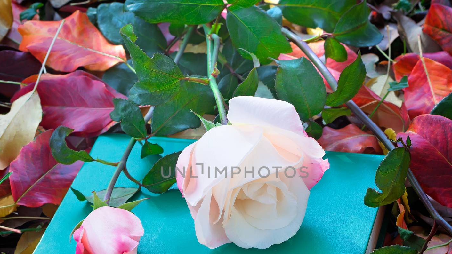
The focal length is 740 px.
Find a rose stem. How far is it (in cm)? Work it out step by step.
Pixel: (133, 140)
Edge pixels: (103, 200), (191, 28)
Span in pixels = sqrt((191 - 103)^2 + (200 - 28)^2) = 193 px
True span ≈ 12.4 cm
Distance = focal length * true span / span in pixels = 740 * 12.4 / 193 = 47.5 cm
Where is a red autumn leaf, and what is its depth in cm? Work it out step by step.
Pixel: (74, 102)
Edge pixels: (20, 89), (110, 112)
Span in pixels = sqrt((110 - 20)^2 + (112 - 89)^2) = 93 px
True span ≈ 6.9 cm
Distance = focal length * true span / span in pixels = 740 * 6.9 / 93 = 54.9 cm
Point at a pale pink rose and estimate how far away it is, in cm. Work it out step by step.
Pixel: (247, 190)
Edge pixels: (208, 246), (292, 105)
Span in pixels = sqrt((292 - 208)^2 + (246 - 105)^2) = 164 px
True span ≈ 9.0 cm
Distance = focal length * true span / span in pixels = 740 * 9.0 / 164 = 40.6 cm
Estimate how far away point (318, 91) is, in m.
0.458
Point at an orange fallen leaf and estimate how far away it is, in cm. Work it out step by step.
Pixel: (70, 44)
Edge pixels: (19, 32), (125, 56)
Span in pixels = sqrt((125 - 19)^2 + (56 - 32)^2) = 109 px
True span ≈ 8.5 cm
Distance = focal length * true span / span in pixels = 740 * 8.5 / 109 = 57.7 cm
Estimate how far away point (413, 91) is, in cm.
53.1
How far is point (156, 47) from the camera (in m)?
0.562
